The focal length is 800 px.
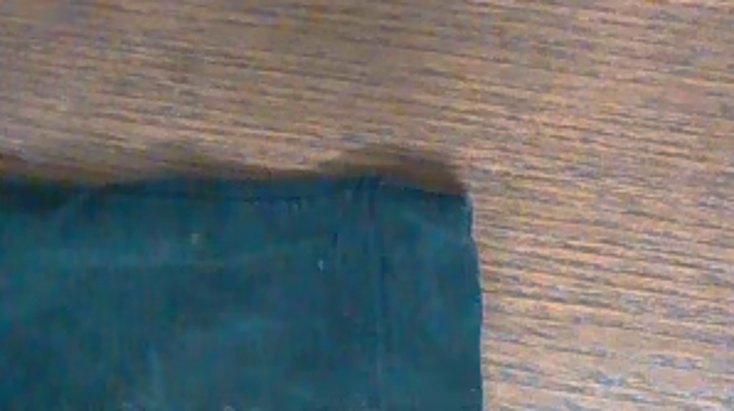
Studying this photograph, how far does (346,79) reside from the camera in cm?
18.8

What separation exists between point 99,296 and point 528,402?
0.103m

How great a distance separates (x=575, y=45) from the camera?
0.184 metres

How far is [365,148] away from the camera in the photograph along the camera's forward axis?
18.6cm

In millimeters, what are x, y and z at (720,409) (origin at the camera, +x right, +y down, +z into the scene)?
(79, 46, 176)

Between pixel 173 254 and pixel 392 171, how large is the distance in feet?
0.180

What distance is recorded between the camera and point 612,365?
178 mm

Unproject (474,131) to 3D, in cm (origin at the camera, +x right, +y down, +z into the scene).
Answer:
(2.5, -1.7, 18.5)

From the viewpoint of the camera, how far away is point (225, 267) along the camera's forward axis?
0.611 ft

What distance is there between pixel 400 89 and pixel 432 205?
0.028m

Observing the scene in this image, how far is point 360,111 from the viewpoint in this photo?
187 mm

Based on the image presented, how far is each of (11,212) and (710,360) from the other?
166mm

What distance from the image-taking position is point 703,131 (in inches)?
7.10

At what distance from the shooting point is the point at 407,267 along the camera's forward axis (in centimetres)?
18.2

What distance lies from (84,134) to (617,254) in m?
0.127

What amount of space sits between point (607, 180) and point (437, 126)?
0.041m

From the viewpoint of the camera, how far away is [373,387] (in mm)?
182

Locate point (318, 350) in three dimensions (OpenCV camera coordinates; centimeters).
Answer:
(-1.1, 3.4, 18.3)
